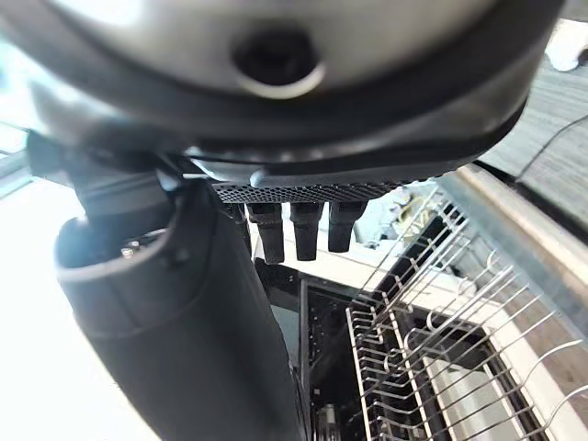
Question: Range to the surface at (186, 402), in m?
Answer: 0.061 m, roughly.

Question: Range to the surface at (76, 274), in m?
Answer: 0.049 m, roughly.

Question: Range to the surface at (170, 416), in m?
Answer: 0.061 m, roughly.

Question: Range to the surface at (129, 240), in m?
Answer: 0.055 m, roughly.

